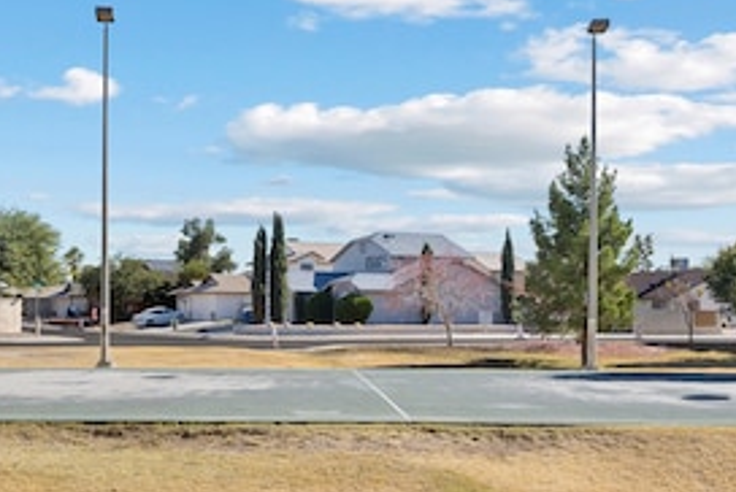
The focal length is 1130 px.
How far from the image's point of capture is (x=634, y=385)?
91.4 feet

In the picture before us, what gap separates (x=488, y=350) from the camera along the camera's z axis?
56643 mm

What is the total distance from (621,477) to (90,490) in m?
7.17

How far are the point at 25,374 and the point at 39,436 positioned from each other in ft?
43.1

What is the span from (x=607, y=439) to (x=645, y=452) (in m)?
0.78

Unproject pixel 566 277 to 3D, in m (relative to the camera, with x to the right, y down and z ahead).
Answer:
(8.10, 1.33, 46.57)

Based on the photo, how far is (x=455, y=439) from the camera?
17173 mm

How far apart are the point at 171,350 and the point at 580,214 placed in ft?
63.0

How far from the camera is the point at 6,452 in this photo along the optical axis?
52.5 ft

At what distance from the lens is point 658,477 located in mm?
15572

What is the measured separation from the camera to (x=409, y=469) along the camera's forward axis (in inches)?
613

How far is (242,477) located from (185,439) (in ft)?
7.23

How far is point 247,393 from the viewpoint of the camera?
77.1ft

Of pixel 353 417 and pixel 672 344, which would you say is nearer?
pixel 353 417

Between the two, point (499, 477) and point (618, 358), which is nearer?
point (499, 477)

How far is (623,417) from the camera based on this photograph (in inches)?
766

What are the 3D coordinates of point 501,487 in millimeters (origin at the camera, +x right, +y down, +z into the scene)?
(1763, 3209, 14828)

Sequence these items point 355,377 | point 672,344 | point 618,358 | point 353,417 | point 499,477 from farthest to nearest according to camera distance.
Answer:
point 672,344
point 618,358
point 355,377
point 353,417
point 499,477

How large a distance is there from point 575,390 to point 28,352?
1177 inches

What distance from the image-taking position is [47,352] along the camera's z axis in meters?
48.6

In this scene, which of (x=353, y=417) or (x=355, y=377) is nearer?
(x=353, y=417)

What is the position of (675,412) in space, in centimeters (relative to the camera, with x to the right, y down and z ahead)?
(556, 304, 2062)

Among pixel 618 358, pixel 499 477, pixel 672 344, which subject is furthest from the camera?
pixel 672 344
